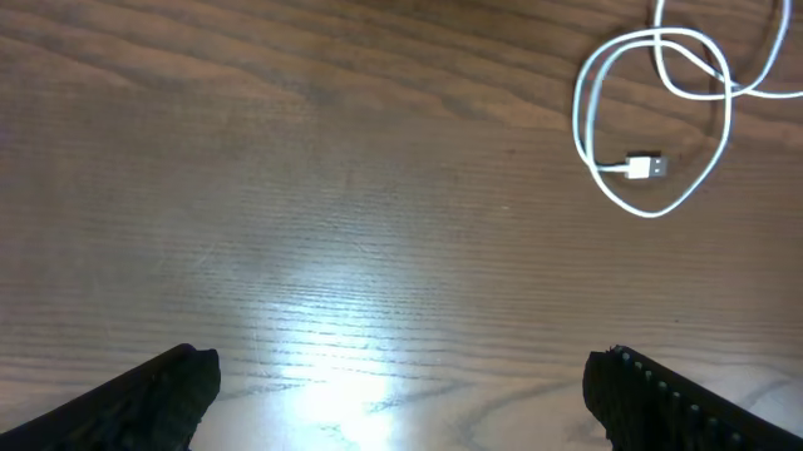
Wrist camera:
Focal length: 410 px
The side of the gripper that the grey-white connector is on is the right.
The forward offset of the grey-white connector from the gripper's fingertips along the gripper's axis is 7.3 inches.
